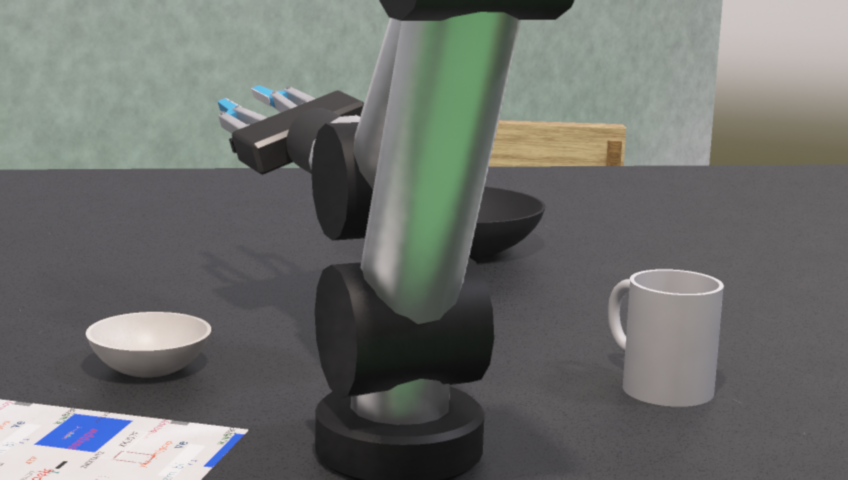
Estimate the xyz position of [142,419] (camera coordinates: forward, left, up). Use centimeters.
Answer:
(98.8, 20.7, -13.2)

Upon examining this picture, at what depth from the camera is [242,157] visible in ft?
3.820

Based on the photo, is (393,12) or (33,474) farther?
(33,474)

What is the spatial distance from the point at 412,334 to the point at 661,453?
0.213 meters

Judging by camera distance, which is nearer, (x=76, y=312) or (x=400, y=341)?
(x=400, y=341)

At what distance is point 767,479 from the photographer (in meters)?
0.917

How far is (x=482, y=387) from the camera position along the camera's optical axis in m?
1.074

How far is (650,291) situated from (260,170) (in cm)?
34.5

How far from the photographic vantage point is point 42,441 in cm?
94.4

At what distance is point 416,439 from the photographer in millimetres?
881

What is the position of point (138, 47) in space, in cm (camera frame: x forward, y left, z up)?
(409.2, 87.0, 58.6)

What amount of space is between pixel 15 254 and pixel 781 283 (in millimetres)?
804

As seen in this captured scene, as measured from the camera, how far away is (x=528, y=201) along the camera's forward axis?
152.5 centimetres

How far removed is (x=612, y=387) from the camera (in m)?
1.082

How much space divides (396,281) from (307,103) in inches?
14.65

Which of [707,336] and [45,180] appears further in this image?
[45,180]

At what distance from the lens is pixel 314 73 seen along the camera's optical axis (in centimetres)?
458.0
